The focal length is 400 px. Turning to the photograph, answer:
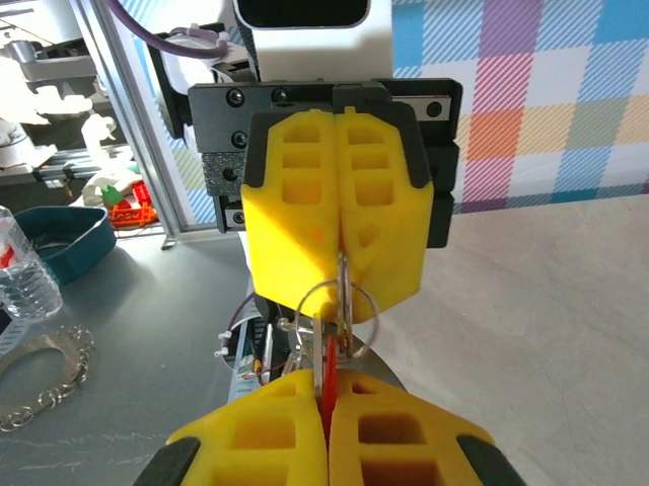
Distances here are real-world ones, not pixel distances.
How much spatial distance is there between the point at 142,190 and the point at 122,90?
309 mm

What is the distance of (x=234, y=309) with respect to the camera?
58.5 centimetres

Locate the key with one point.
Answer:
(327, 374)

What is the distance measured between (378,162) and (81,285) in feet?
2.304

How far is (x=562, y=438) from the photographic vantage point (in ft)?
1.269

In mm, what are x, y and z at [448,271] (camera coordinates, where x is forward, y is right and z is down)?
(597, 193, 41)

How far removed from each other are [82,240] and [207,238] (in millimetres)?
204

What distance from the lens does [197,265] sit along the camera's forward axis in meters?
0.678

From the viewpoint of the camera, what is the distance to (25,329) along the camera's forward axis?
596mm

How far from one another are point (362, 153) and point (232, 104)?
0.059 meters

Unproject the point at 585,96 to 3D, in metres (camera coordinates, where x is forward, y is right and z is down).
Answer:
(0.656, 0.442, -0.246)

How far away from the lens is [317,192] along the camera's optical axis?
0.102 meters

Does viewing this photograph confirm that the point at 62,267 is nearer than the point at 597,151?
Yes

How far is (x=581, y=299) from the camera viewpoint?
1.724 ft

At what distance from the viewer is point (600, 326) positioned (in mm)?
487

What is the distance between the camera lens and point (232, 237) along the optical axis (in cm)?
73.7

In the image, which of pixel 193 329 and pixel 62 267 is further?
pixel 62 267
